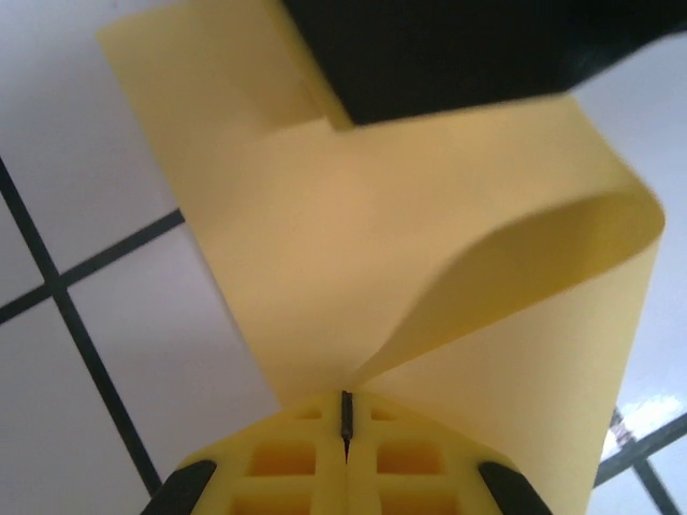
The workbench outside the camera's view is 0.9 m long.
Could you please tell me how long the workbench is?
It is 0.9 m long.
What's the distance to the spot at pixel <602, 349> from the camera position? Roughly is fine.
From the lens, the spot at pixel <602, 349> is about 0.10 metres away.
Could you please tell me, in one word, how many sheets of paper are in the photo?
One
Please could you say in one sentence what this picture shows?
A gripper is holding a folded-over yellow sheet above a white surface marked with dark lines.
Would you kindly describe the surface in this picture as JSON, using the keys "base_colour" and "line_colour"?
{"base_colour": "white", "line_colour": "black"}
What's the z-distance of the white gridded table at <161, 354> from the camera? Roughly is fine.
The distance between the lens and the white gridded table at <161, 354> is 0.10 metres.
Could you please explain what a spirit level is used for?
A spirit level is used to check whether a surface is perfectly horizontal or vertical.
